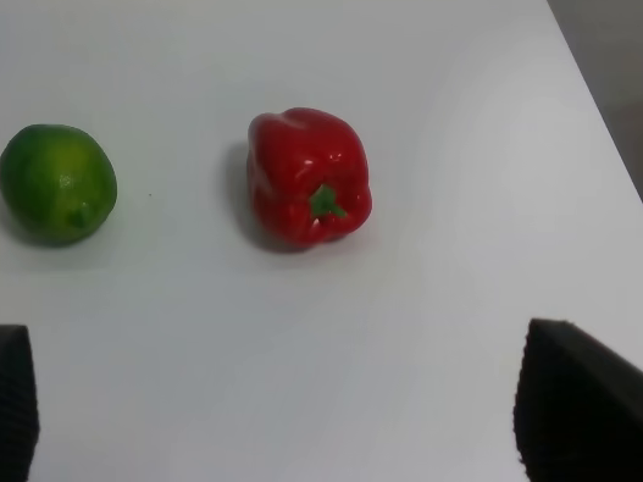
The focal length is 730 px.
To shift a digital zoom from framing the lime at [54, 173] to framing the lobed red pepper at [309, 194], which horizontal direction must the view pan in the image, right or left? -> right
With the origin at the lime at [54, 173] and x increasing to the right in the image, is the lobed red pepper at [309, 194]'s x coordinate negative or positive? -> positive
